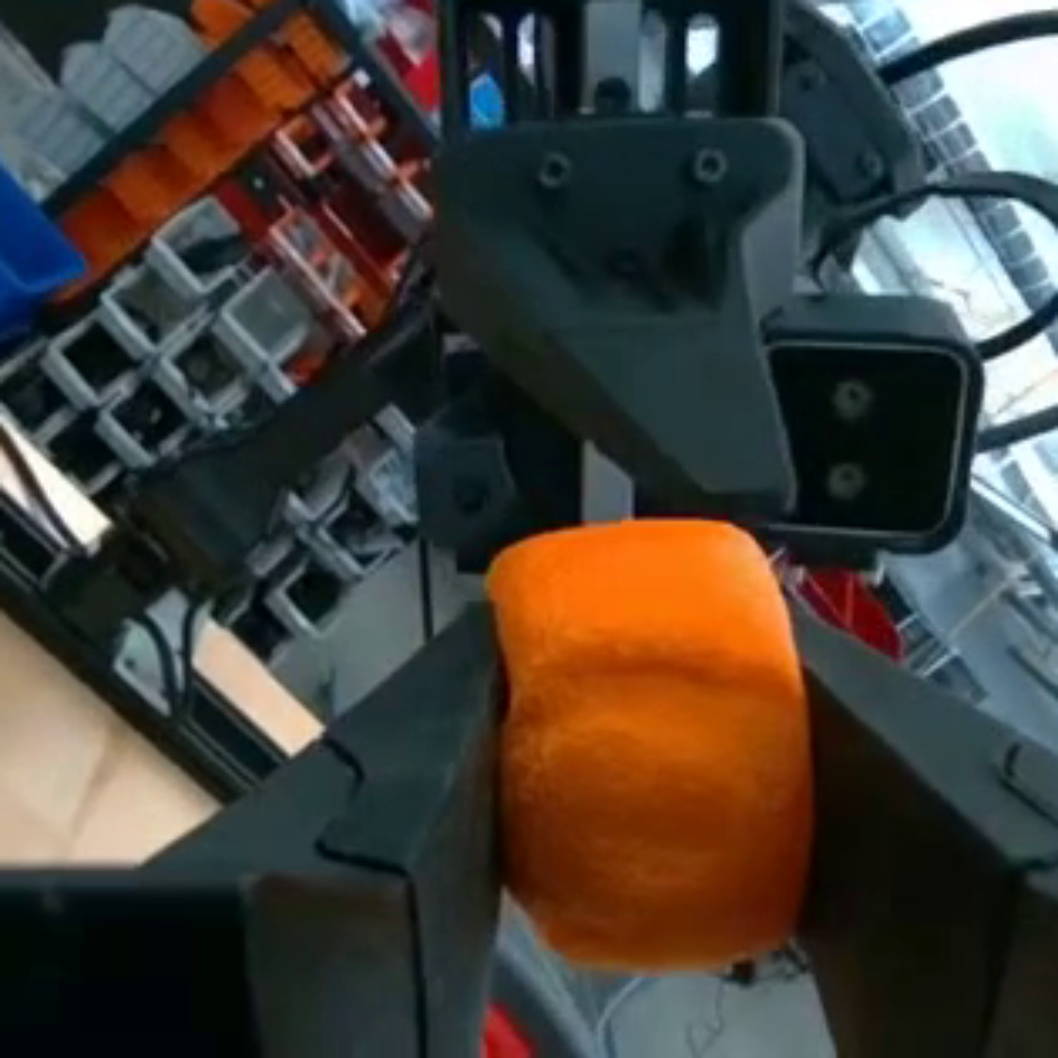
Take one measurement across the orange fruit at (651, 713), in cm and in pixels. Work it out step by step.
True size: about 3.8 cm
Opposite edges: (641, 520), (665, 973)
Size in the image = sqrt((665 - 641)^2 + (973 - 520)^2) = 454 px
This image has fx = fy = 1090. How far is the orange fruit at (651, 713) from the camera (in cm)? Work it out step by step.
Distance = focal length * true size / size in the image = 1090 * 3.8 / 454 = 9.1 cm
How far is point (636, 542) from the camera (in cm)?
10.0
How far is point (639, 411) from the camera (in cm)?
13.7
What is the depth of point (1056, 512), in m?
5.340
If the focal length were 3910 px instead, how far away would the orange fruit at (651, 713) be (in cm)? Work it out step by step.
Distance = focal length * true size / size in the image = 3910 * 3.8 / 454 = 32.7 cm
